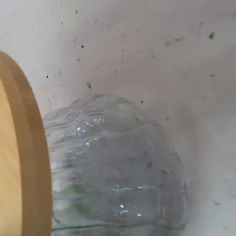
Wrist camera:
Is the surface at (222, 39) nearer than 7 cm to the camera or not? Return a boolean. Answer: False
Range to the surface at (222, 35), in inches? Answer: 6.1 in.
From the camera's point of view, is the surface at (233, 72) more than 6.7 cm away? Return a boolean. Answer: True
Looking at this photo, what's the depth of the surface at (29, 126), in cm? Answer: 8.1 cm.
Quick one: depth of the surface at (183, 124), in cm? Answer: 16.5 cm.
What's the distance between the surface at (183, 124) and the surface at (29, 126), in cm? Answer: 10.3 cm.
